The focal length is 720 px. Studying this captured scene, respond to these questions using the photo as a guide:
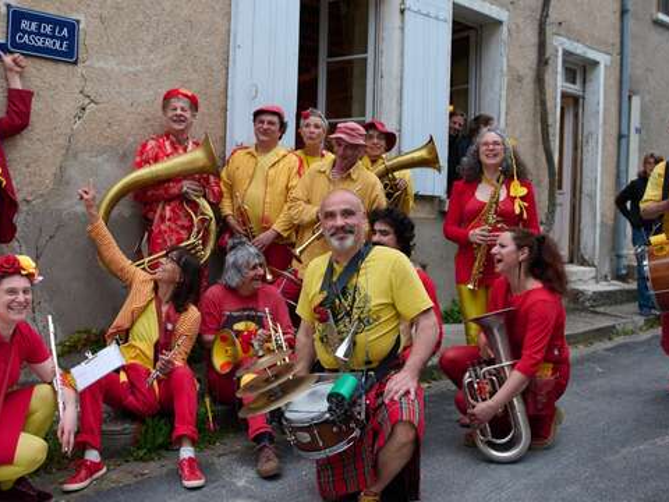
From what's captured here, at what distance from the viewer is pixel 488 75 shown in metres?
8.05

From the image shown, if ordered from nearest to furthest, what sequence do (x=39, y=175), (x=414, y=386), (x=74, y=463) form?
1. (x=414, y=386)
2. (x=74, y=463)
3. (x=39, y=175)

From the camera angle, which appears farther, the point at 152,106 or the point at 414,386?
the point at 152,106

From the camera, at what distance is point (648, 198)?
201 inches

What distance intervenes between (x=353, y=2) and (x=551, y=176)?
3.16 metres

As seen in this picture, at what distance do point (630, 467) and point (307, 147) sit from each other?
2.90 meters

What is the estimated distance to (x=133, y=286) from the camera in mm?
4127

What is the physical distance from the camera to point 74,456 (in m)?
3.60

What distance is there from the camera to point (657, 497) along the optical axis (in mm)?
3297

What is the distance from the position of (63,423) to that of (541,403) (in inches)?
91.5

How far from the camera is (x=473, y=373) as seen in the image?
3.69 metres

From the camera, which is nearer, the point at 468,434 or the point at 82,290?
the point at 468,434

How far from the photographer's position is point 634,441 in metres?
4.09

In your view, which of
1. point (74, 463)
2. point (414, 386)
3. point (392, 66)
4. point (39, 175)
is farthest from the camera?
point (392, 66)

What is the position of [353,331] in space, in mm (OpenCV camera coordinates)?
(79, 338, 3064)

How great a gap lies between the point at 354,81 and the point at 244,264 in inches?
149

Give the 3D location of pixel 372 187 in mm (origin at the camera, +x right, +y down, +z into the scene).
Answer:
(242, -402, 4616)

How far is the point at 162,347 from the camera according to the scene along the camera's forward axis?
13.0 feet

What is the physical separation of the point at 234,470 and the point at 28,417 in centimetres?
106

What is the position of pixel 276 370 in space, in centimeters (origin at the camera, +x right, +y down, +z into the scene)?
(-25, 51, 308)

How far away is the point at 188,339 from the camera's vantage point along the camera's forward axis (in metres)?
3.94

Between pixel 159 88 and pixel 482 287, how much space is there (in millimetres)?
2617

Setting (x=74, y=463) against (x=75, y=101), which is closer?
(x=74, y=463)
